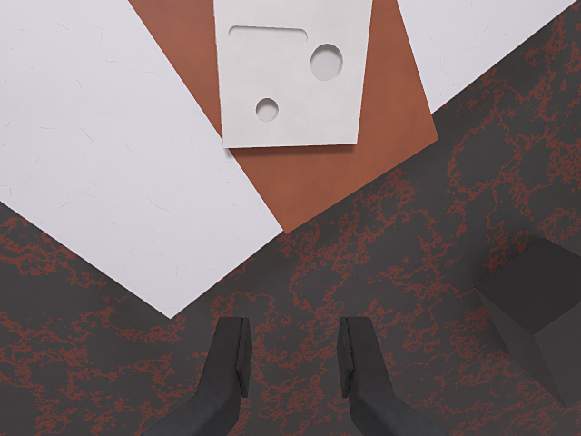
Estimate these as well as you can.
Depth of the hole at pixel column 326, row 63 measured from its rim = 0.5 inches
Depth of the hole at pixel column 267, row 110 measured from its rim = 0.6 inches
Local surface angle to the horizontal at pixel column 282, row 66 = 0°
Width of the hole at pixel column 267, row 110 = 1.1 inches
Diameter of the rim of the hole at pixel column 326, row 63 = 1.6 inches
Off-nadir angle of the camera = 29°
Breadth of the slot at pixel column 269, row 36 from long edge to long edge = 0.7 inches
